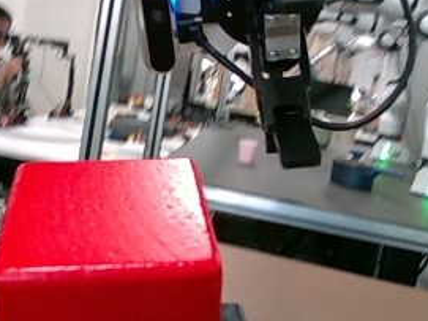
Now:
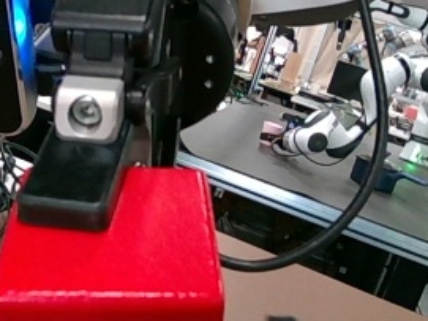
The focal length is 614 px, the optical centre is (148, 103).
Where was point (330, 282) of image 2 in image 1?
[329, 271]
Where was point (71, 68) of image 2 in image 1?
moved
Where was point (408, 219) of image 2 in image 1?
[391, 210]
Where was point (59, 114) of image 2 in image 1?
moved
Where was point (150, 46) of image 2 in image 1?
moved
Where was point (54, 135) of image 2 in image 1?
moved
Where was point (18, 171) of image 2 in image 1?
hidden
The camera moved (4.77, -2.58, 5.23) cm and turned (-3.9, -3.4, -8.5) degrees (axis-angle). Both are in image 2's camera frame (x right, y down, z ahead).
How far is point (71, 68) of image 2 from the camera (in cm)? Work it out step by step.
Match in image 1: it moved, so can't triangulate
Depth by eye: about 19.9 cm
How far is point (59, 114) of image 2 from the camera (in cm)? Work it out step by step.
Match in image 1: it moved, so can't triangulate
Depth by eye: about 19.4 cm
